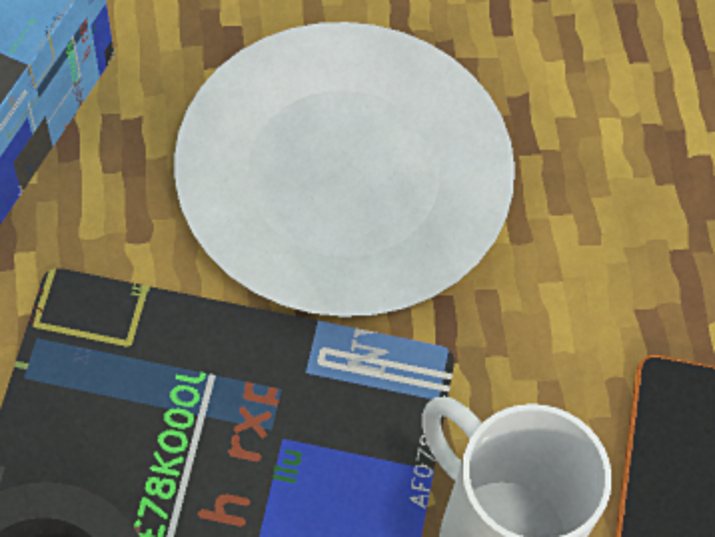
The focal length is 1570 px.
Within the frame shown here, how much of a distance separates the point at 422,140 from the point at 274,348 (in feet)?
0.551

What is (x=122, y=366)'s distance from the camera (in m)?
0.907

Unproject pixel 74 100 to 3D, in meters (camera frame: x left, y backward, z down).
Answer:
(0.176, -0.975, -0.105)

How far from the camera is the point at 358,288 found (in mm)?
925

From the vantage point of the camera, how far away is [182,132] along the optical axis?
0.964 meters

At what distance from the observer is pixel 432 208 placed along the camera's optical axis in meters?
0.961

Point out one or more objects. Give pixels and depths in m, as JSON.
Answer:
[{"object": "phone", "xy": [690, 494], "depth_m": 0.884}, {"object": "box", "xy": [6, 96], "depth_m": 0.879}, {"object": "plate", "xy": [344, 168], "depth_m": 0.971}]

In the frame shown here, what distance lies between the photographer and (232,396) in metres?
0.902

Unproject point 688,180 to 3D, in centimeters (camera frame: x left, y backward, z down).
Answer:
(-20.6, -98.7, -5.4)

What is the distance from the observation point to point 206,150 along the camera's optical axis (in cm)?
96.2

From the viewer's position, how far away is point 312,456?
888 mm

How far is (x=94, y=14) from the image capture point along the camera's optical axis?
37.32 inches
